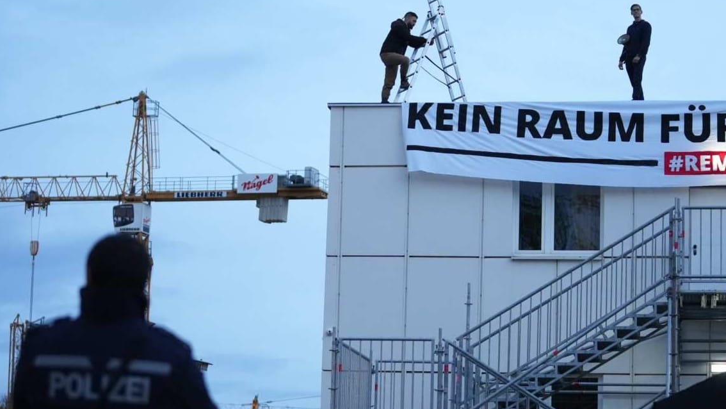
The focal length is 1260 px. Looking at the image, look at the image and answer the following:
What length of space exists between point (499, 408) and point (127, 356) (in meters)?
12.7

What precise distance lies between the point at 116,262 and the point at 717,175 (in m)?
15.2

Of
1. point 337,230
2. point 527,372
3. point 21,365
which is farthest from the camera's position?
point 337,230

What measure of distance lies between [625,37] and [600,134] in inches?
76.8

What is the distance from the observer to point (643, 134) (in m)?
18.6

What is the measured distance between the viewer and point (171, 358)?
4069 millimetres

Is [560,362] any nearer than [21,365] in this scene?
No

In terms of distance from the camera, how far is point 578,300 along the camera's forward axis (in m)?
17.6

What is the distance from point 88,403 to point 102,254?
499mm

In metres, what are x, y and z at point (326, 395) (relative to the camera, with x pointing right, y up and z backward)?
(-0.54, -2.81, -18.57)

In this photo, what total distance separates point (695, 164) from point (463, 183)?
133 inches

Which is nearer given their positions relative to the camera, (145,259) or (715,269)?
(145,259)

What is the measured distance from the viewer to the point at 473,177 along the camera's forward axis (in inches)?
744

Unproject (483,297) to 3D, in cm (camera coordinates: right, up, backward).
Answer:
(177, -137, -1850)

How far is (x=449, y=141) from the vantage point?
1902 cm

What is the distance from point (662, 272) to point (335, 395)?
16.1ft

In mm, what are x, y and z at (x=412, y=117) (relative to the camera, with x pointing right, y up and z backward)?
(750, 1311, -19065)

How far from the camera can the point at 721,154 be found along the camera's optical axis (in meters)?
18.3

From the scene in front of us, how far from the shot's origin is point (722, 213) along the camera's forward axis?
1786cm

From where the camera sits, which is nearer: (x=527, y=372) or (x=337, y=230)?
(x=527, y=372)

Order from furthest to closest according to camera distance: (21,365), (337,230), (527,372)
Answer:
1. (337,230)
2. (527,372)
3. (21,365)

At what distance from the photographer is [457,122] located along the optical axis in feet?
62.8

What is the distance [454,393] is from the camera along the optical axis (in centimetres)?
1594
